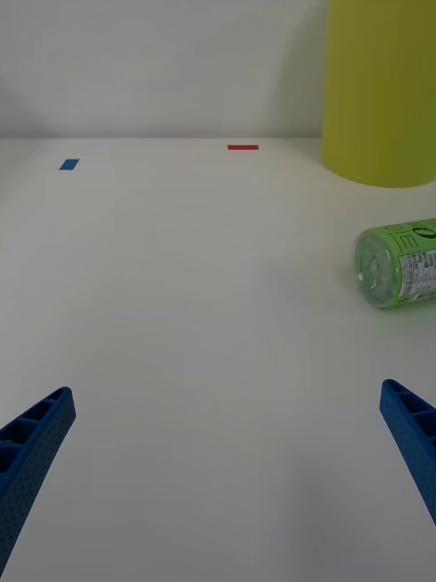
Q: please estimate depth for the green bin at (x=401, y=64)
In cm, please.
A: It's 40.7 cm away.
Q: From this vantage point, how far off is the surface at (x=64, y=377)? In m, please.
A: Approximately 0.280 m.
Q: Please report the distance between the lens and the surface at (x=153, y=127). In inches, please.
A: Approximately 25.0 in.
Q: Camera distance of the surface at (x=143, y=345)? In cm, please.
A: Close to 30.2 cm.
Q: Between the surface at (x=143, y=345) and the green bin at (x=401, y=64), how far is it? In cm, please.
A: It's about 37.7 cm.
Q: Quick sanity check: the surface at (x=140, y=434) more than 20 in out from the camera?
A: No
